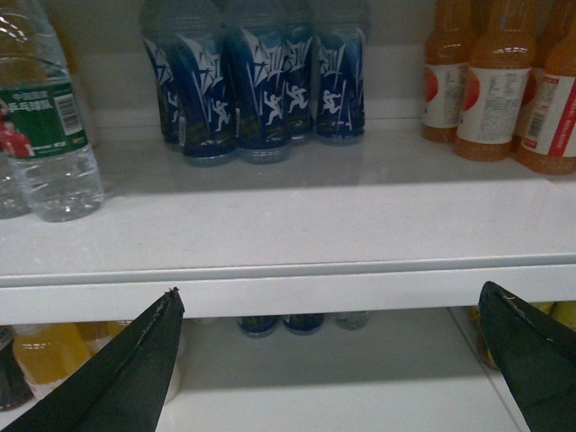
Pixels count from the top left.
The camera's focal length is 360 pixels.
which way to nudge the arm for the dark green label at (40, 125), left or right The answer is left.
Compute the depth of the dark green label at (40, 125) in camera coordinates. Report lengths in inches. 11.1 in or so.
